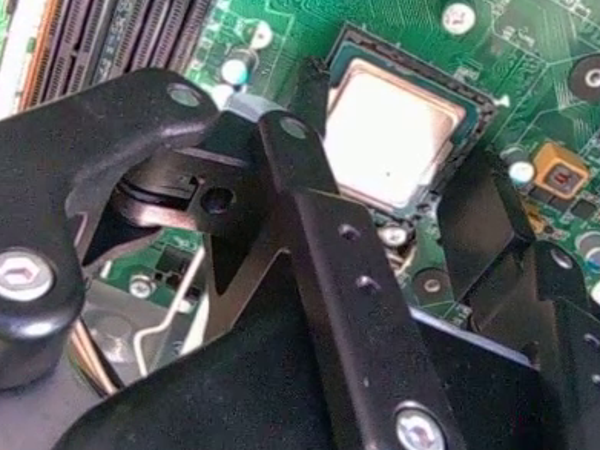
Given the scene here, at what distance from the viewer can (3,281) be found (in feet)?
0.211

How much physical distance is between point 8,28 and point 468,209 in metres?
0.107

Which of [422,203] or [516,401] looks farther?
[422,203]

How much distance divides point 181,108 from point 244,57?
5.2cm

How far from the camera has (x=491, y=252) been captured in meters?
0.128

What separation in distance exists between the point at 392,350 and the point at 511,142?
0.098 m

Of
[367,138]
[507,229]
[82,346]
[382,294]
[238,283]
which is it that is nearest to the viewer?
[382,294]

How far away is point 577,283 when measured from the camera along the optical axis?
4.41 inches

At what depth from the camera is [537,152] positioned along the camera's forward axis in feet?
0.497

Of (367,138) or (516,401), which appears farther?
(367,138)

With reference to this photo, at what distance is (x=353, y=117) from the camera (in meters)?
0.146

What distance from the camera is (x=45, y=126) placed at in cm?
8.5

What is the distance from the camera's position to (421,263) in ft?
0.585

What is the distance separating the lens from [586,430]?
0.076 metres

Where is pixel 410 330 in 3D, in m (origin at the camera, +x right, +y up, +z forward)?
(0.014, -0.013, 0.076)

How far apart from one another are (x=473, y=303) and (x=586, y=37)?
2.66 inches

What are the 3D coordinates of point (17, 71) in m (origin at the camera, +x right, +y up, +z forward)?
(-0.062, 0.034, 0.136)

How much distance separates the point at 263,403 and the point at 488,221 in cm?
8.3

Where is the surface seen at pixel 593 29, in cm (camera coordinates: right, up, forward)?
(6.8, 4.5, 13.2)

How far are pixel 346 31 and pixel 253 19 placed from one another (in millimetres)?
22

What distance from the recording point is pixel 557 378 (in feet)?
0.277

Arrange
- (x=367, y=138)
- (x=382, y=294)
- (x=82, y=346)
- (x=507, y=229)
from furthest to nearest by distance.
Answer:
(x=82, y=346)
(x=367, y=138)
(x=507, y=229)
(x=382, y=294)

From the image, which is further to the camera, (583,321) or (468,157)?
(468,157)
